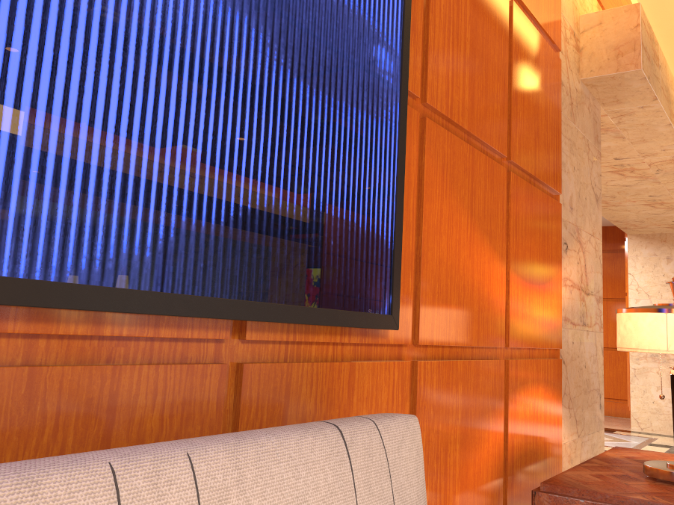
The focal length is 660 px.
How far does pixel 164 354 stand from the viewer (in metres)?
1.29

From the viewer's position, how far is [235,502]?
1.03m

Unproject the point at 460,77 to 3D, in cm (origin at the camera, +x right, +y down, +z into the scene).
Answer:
(46, -65, 243)

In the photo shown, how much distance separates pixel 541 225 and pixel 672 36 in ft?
14.8

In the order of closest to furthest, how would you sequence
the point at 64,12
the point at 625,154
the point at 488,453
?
the point at 64,12, the point at 488,453, the point at 625,154

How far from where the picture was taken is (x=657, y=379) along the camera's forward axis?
29.9ft

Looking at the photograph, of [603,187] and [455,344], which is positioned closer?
[455,344]

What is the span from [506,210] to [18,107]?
2.15 meters

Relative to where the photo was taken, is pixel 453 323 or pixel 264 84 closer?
pixel 264 84

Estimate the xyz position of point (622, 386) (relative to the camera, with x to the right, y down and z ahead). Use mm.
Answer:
(4548, 2136, 10578)

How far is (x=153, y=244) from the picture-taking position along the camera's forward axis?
118 cm

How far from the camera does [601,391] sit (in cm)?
418

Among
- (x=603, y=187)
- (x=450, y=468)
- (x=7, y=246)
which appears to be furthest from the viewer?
(x=603, y=187)

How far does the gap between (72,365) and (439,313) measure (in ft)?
4.47

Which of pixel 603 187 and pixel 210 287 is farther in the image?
pixel 603 187

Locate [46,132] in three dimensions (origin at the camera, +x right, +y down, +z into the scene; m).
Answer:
(-0.44, -0.18, 1.02)

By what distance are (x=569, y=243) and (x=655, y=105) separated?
145cm

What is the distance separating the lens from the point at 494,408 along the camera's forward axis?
8.51 ft

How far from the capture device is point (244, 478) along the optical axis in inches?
41.7

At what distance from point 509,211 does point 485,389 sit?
30.4 inches

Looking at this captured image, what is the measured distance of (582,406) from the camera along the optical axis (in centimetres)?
380

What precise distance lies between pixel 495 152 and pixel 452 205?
543 millimetres

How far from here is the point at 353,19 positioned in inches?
68.3
